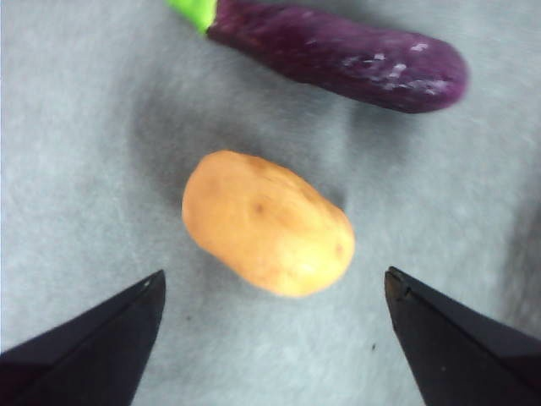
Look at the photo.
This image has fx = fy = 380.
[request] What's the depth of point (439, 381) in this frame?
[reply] approx. 10.0 cm
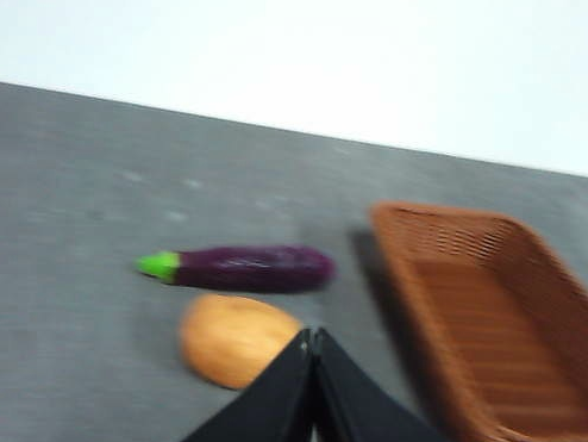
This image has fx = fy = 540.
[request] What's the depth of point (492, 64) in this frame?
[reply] approx. 82.6 cm
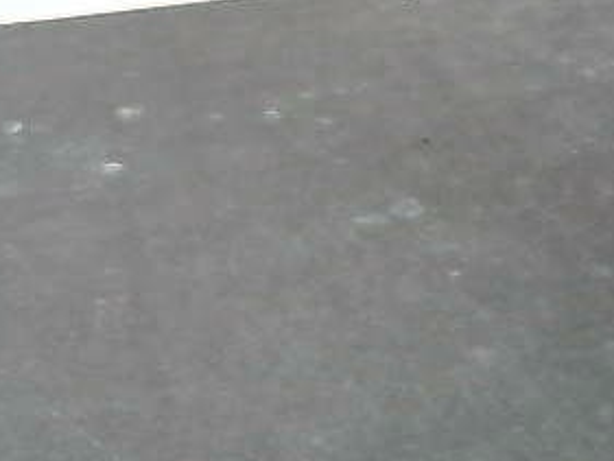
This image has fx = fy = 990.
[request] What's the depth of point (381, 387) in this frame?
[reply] approx. 34.0 cm
